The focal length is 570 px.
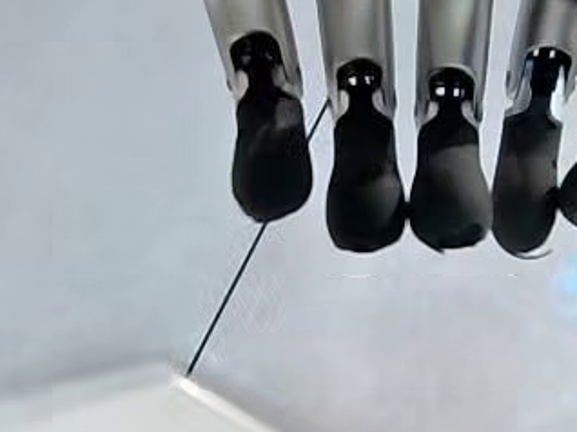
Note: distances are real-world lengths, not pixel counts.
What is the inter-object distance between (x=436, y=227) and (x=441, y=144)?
0.02 metres

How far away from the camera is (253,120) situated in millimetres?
132

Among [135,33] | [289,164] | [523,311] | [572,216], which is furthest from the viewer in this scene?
[135,33]

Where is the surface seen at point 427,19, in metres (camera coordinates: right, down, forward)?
(0.032, -0.046, 0.127)

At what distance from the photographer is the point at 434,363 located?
0.68 m

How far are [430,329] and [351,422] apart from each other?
5.58 inches

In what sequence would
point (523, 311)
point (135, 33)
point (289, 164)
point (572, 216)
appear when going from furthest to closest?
point (135, 33) > point (523, 311) > point (289, 164) > point (572, 216)

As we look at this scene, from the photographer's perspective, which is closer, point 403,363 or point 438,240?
point 438,240

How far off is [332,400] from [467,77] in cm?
62.2

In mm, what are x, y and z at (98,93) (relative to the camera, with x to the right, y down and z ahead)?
(-237, -161, 792)

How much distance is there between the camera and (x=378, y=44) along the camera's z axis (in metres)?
0.14

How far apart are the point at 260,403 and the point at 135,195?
30.0cm

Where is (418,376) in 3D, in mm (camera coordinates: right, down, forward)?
(155, 191, 681)

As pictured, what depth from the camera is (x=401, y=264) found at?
689 millimetres

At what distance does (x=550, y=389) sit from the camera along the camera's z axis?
644 mm

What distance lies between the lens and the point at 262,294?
0.73 m

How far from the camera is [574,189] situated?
0.10 meters

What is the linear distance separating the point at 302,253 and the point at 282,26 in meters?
0.60

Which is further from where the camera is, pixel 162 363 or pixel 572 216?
pixel 162 363

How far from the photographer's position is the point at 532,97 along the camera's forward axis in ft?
0.40

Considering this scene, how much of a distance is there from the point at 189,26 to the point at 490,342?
550 millimetres

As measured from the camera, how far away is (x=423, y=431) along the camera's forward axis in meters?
0.68
